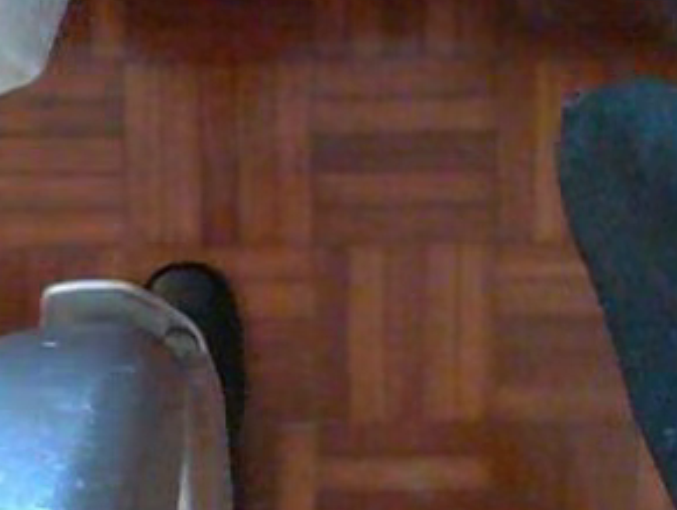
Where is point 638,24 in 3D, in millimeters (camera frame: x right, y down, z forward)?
(191, -148, 618)

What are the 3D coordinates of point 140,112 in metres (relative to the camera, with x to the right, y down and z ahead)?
(-0.129, -0.092, 0.604)

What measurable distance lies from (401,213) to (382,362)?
99 millimetres

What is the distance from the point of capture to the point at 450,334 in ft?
2.078

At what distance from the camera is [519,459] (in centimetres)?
64.8

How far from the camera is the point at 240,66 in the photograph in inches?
23.96

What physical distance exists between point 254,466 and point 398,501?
0.100m

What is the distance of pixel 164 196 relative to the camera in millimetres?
610

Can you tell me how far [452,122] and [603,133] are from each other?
21.13 inches

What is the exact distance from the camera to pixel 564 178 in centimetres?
10.2

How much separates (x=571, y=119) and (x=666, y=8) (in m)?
0.567

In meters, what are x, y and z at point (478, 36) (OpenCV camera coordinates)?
(0.089, -0.141, 0.617)

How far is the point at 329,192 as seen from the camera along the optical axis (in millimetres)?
618

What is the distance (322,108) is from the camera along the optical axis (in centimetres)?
61.4

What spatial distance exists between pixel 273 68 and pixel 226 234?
0.112 metres

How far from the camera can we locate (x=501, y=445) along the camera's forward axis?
2.117 feet

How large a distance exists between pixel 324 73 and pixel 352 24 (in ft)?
0.119

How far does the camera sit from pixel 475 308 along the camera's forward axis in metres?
0.634
